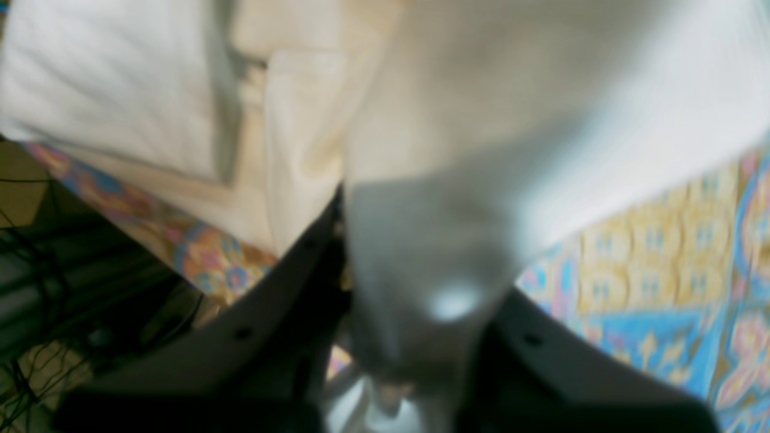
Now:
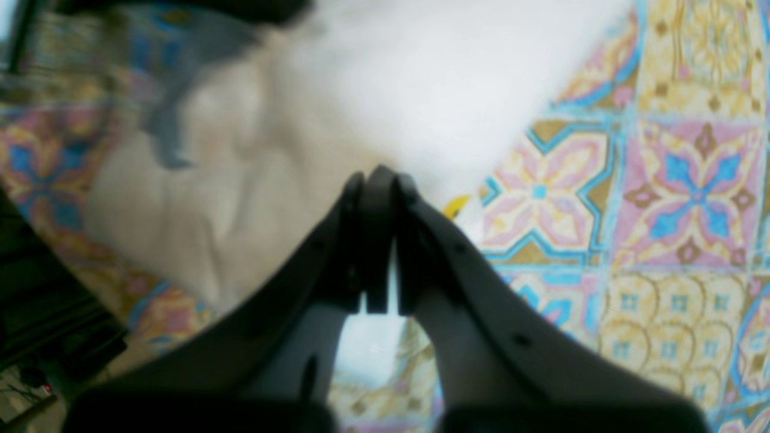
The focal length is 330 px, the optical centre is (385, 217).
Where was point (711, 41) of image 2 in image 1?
out of view
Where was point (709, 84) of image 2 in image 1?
out of view
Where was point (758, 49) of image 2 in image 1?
out of view
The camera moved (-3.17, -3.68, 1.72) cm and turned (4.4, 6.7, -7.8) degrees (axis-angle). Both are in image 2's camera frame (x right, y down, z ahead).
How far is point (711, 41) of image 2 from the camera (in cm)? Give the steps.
Match in image 1: out of view, so can't triangulate
Estimated depth ≈ 16.5 cm
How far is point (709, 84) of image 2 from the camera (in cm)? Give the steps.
Match in image 1: out of view, so can't triangulate
Estimated depth ≈ 16.8 cm
